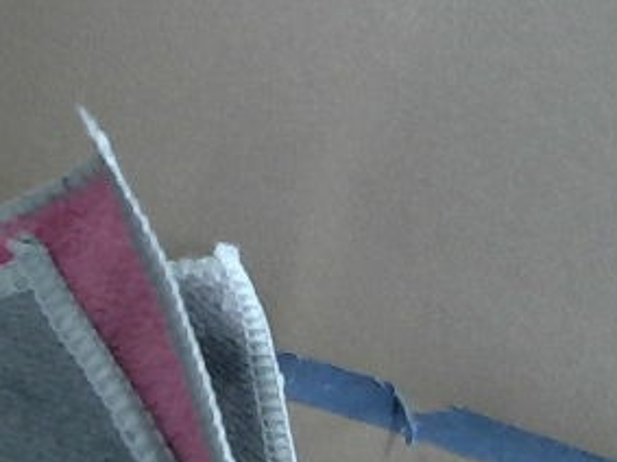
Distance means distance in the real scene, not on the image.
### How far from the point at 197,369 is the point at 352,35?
Around 3.5 inches.

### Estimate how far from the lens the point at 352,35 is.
Around 9.0 inches.

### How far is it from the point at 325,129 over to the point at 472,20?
Around 1.7 inches.

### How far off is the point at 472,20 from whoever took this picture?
Around 9.3 inches.

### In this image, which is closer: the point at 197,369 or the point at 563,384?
The point at 197,369.

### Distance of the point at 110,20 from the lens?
Around 8.4 inches.

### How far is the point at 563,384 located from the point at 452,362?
Around 1.1 inches.

